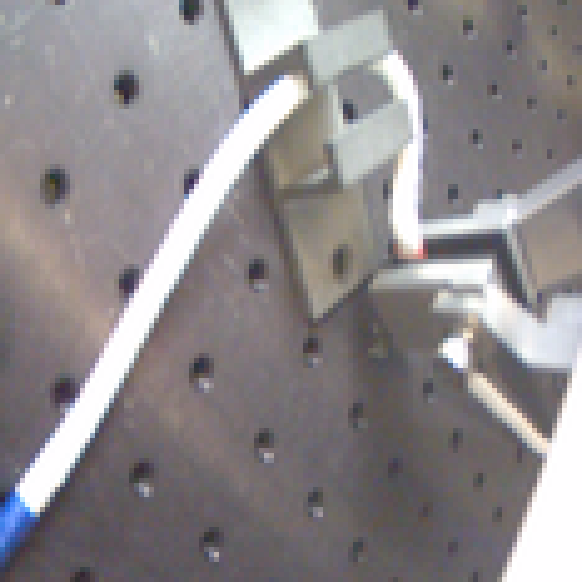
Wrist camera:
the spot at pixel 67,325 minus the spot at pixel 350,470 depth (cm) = -5
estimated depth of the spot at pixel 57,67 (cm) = 10
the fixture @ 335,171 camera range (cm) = 12
